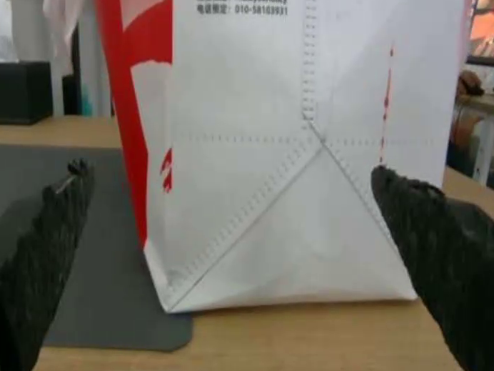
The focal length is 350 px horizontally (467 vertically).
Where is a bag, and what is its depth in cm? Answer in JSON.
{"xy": [285, 53], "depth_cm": 21.4}
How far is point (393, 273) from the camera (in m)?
0.240
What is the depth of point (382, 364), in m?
0.205
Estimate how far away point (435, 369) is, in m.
0.203
